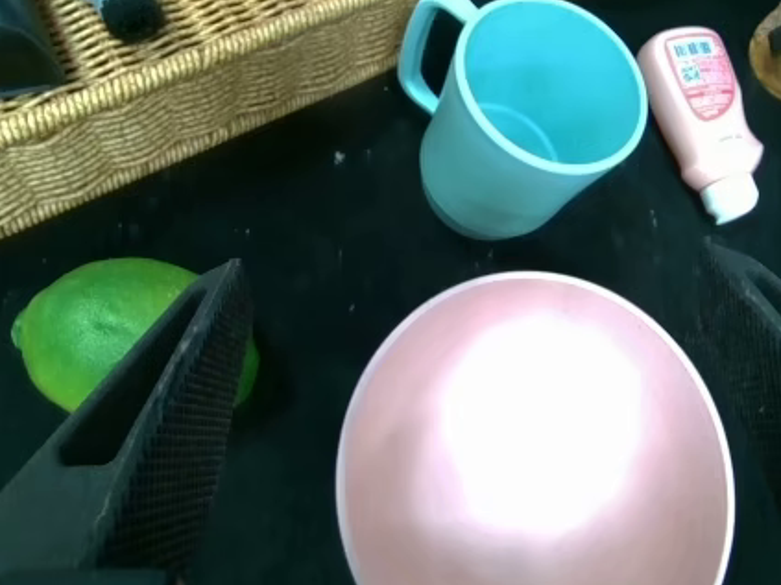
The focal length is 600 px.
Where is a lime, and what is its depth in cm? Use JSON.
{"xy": [120, 331], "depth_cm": 20.2}
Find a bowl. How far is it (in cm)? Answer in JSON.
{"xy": [536, 451], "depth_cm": 27.4}
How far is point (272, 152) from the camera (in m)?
0.30
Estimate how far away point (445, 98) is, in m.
0.24
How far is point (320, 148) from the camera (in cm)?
30.3
